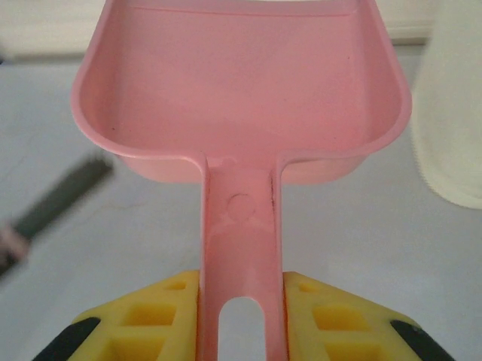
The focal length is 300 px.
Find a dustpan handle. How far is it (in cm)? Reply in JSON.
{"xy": [242, 242], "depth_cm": 8.8}
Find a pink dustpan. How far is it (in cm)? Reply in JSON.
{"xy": [245, 93], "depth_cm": 14.8}
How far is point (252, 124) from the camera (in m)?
0.14
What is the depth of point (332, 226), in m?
0.36
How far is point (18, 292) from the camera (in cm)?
40.7
